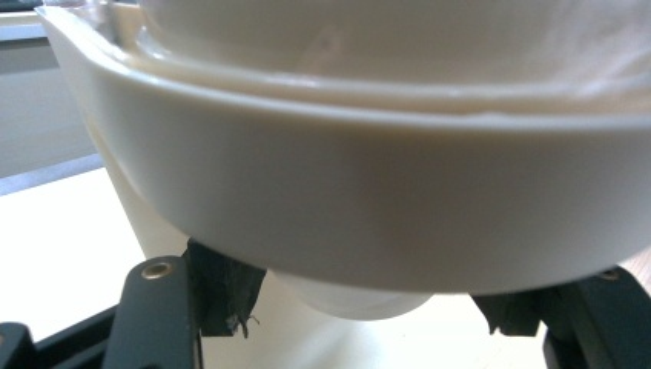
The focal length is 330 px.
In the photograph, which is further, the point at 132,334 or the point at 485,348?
the point at 485,348

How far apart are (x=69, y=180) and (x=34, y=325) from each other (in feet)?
0.724

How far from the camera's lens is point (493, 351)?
19.5 centimetres

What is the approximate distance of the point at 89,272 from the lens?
266 millimetres

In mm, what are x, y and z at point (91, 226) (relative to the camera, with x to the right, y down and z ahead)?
(-223, 41, 316)

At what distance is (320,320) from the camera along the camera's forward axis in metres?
0.218

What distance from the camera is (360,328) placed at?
210mm

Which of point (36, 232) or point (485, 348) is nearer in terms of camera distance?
point (485, 348)

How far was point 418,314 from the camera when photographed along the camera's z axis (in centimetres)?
21.9

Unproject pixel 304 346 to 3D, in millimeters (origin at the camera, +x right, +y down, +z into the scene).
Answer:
(-12, 99, 202)

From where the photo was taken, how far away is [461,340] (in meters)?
0.202

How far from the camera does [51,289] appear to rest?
25.3cm

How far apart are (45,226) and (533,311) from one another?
404 mm

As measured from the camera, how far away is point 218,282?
0.240ft

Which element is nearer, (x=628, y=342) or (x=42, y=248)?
(x=628, y=342)

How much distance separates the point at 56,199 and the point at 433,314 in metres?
0.399
